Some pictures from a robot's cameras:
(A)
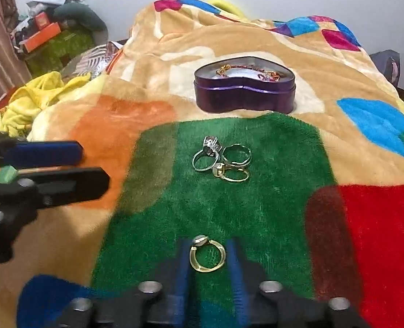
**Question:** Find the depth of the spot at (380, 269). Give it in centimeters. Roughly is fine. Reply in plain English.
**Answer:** From the lens, the spot at (380, 269) is about 9 centimetres away.

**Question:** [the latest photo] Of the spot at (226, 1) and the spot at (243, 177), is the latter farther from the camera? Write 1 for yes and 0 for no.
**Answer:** 0

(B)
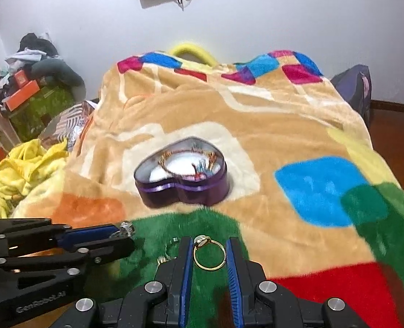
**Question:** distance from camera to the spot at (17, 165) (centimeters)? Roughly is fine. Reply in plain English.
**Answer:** The spot at (17, 165) is at a depth of 53 centimetres.

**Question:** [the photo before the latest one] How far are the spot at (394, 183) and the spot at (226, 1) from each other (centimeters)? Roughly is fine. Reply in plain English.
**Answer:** The distance of the spot at (394, 183) from the spot at (226, 1) is about 150 centimetres.

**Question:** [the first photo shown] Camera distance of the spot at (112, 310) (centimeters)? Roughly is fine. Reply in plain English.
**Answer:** The spot at (112, 310) has a depth from the camera of 6 centimetres.

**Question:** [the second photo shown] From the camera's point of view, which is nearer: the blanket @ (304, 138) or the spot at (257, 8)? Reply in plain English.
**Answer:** Between the blanket @ (304, 138) and the spot at (257, 8), the one closer to the camera is the blanket @ (304, 138).

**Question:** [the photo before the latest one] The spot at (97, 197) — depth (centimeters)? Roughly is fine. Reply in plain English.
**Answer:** The camera sees the spot at (97, 197) at a depth of 11 centimetres.

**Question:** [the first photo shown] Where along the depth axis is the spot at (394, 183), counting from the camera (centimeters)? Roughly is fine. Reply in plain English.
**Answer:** Measured from the camera, the spot at (394, 183) is 12 centimetres away.

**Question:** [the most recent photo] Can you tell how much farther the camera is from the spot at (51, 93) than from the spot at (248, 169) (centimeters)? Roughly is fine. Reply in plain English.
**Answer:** The difference in camera distance, the spot at (51, 93) minus the spot at (248, 169), is 116 centimetres.

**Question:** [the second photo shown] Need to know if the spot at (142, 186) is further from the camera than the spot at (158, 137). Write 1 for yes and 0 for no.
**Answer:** 0

